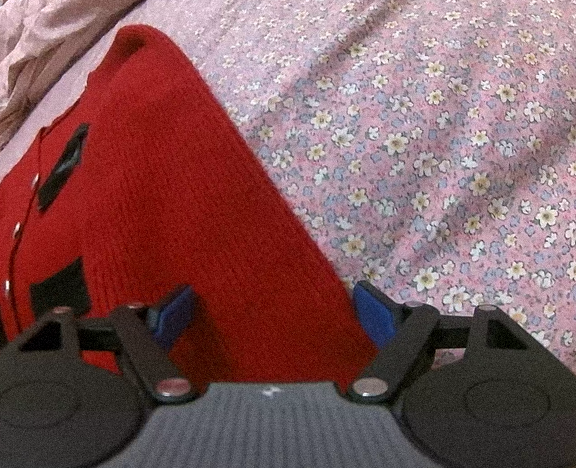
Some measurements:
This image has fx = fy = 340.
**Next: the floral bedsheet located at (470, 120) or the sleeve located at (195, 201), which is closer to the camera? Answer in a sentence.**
Of the sleeve located at (195, 201) and the floral bedsheet located at (470, 120), the one nearer the lens is the floral bedsheet.

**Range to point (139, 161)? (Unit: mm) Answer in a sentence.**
The distance between the camera and point (139, 161) comes out to 181mm.

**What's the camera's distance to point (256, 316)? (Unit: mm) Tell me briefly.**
Point (256, 316) lies at roughly 141mm from the camera.

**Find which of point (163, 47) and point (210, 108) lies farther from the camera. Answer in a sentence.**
When point (163, 47) and point (210, 108) are compared by camera distance, the farther is point (163, 47).

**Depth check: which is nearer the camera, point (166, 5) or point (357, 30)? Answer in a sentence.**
Measured from the camera, the closer of point (166, 5) and point (357, 30) is point (357, 30).

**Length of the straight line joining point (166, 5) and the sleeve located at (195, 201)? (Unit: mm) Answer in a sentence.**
The Euclidean distance from point (166, 5) to the sleeve located at (195, 201) measures 483mm.

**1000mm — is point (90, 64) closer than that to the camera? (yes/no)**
Yes

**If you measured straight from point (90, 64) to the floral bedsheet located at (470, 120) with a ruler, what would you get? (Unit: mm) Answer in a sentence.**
distance from point (90, 64) to the floral bedsheet located at (470, 120) is roughly 645mm

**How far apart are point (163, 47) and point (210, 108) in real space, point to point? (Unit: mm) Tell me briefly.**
The distance separating point (163, 47) and point (210, 108) is roughly 101mm.

